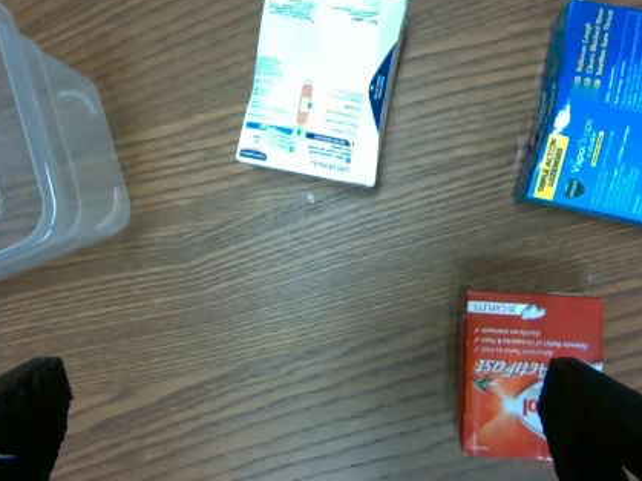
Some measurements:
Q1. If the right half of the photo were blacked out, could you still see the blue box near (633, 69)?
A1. no

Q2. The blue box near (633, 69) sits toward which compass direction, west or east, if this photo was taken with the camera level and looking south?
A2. west

